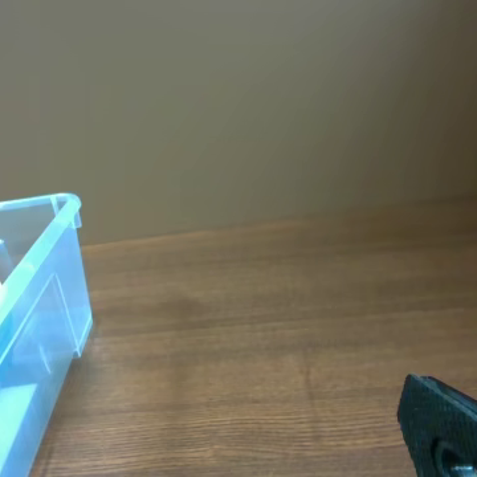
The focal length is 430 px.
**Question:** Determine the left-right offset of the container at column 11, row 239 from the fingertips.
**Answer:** 20.0 centimetres to the left.

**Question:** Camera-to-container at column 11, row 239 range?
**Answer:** Approximately 43.7 centimetres.

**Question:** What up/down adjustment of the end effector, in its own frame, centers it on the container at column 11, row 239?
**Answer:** 11.2 centimetres down.

